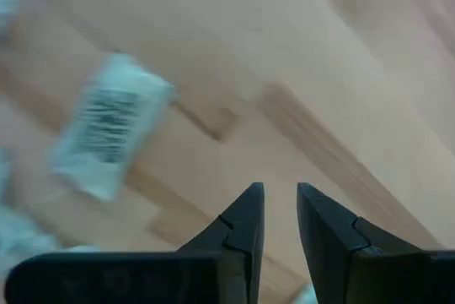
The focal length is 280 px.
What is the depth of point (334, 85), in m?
0.142
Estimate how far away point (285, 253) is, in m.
0.156
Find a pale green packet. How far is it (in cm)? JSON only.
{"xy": [128, 94], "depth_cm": 12.2}
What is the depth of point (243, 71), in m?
0.132
